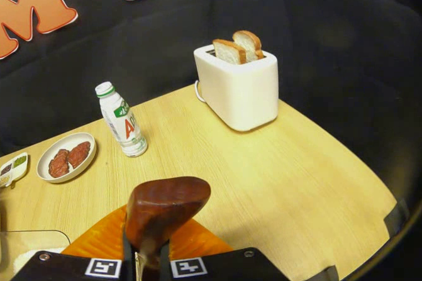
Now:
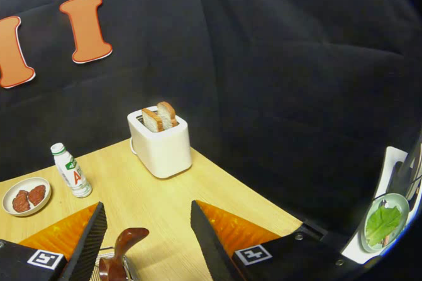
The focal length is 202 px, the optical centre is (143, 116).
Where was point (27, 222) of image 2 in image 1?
[63, 191]
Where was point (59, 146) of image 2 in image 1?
[106, 85]
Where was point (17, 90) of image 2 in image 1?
[57, 35]
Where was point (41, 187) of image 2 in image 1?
[85, 145]
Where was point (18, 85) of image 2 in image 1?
[59, 28]
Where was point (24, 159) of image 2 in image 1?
[69, 114]
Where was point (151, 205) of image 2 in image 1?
[226, 167]
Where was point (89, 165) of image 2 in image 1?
[145, 115]
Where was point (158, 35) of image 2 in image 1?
out of view
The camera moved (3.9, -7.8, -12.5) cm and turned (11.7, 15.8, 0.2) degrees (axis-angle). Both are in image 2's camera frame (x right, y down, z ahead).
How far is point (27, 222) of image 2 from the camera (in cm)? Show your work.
In image 1: (63, 191)
Lens distortion: too large to triangulate
Depth ≈ 45.0 cm
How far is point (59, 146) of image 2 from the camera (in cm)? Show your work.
In image 1: (106, 85)
Lens distortion: too large to triangulate
Depth ≈ 48.8 cm
